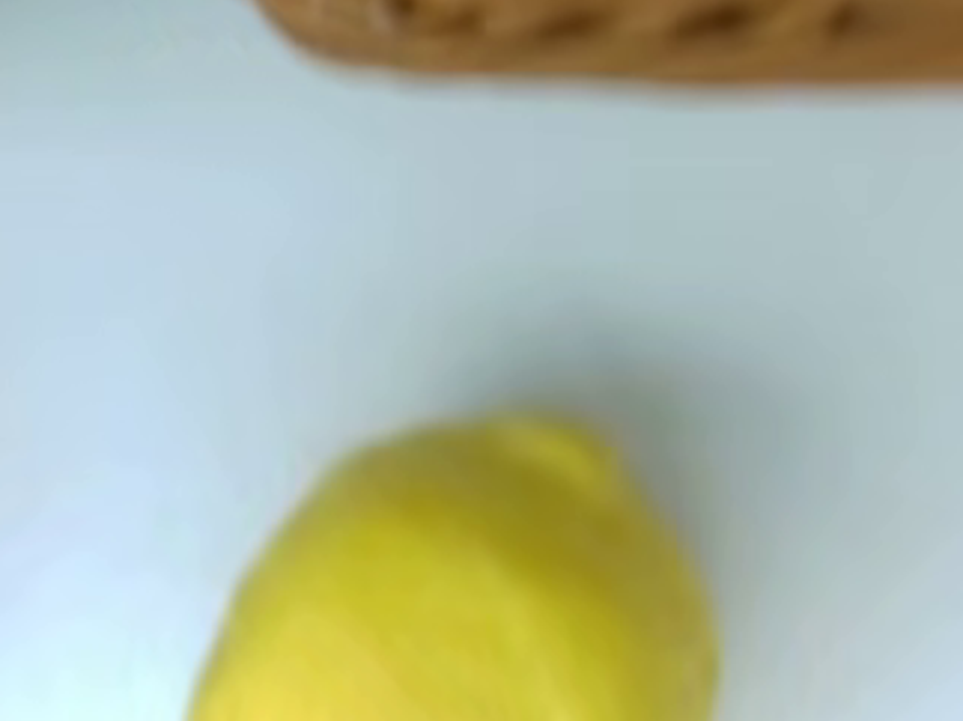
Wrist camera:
how much do we shift the wrist sideways to center the fingers on the lemon seen at (445, 686)
Answer in centimetres. Say it as you would aloud. Answer: one centimetre to the right
Teleop question: on the wrist feed, do I drive up or down to aim at the lemon seen at (445, 686)? Answer: down
